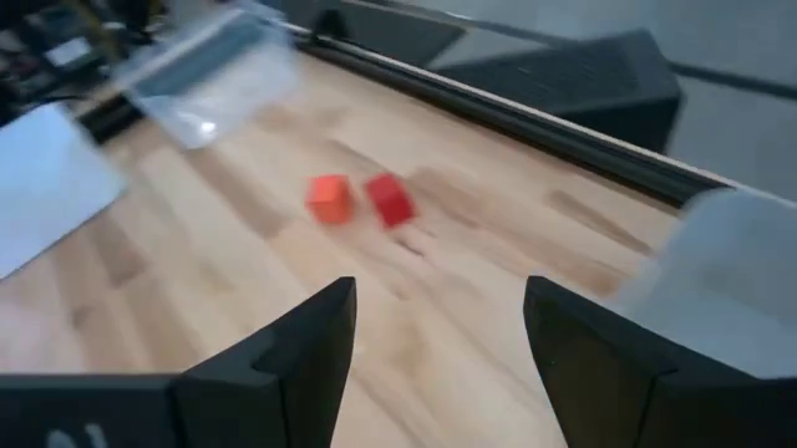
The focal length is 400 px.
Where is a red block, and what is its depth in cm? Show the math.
Location: (386, 192)
Edges: (375, 207), (404, 191)
Span in the image = √((404 − 375)² + (207 − 191)²) = 33 px
Actual span ≈ 2.7 cm
Depth = focal length × actual span / span in the image = 400 × 2.7 / 33 = 32.7 cm
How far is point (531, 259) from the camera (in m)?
0.303
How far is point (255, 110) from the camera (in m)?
0.521
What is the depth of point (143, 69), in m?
0.569
